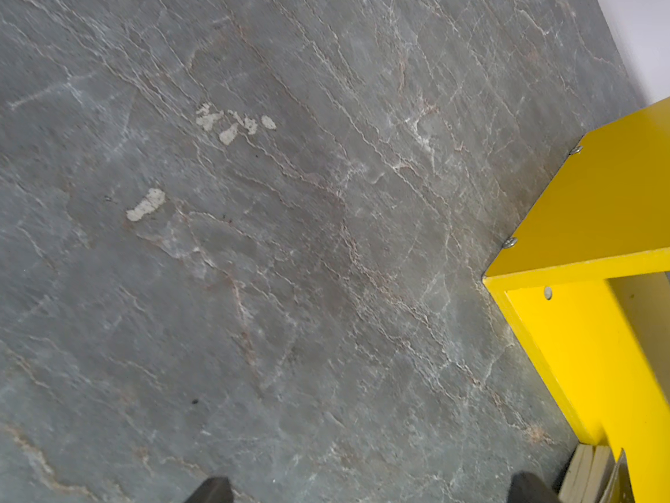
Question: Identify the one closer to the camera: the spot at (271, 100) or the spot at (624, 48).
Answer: the spot at (271, 100)

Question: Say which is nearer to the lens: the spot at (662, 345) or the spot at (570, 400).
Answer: the spot at (570, 400)

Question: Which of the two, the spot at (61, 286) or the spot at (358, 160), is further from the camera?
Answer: the spot at (358, 160)

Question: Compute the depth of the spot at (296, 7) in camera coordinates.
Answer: around 222 mm

